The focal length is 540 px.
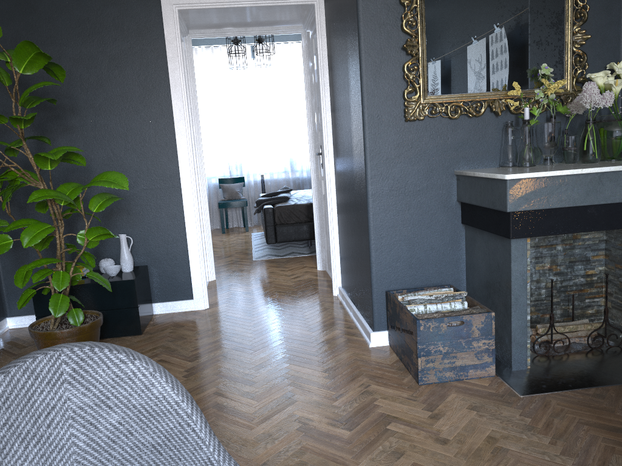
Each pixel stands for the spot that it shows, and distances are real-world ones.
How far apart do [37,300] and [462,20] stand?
10.0 feet

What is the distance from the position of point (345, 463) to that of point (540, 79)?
89.3 inches

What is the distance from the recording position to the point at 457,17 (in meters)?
2.86

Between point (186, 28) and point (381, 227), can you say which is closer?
point (381, 227)

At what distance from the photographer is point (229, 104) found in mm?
8306

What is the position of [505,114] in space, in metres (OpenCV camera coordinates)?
(1.08, -0.71, 3.00)

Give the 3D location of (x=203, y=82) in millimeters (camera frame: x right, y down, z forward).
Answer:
(-1635, -2433, 8212)

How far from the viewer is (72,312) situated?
2863 mm

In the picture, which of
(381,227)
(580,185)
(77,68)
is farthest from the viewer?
(77,68)

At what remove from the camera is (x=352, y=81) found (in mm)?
3120

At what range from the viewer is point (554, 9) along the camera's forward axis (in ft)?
9.57

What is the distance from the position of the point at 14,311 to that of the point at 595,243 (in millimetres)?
3970

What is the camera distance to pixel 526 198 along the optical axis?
246 cm

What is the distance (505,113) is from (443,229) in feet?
2.38

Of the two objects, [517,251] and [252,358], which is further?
[252,358]

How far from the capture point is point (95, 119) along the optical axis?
3.83m

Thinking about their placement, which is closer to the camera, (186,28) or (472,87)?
(472,87)

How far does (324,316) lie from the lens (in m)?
3.72

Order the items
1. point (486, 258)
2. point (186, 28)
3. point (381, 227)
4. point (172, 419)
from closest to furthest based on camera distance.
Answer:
point (172, 419), point (486, 258), point (381, 227), point (186, 28)

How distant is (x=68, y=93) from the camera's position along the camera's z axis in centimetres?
378

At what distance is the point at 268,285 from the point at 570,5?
9.91 ft

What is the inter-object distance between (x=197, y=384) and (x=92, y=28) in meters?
2.60

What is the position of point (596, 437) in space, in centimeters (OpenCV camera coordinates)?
(108, 74, 203)
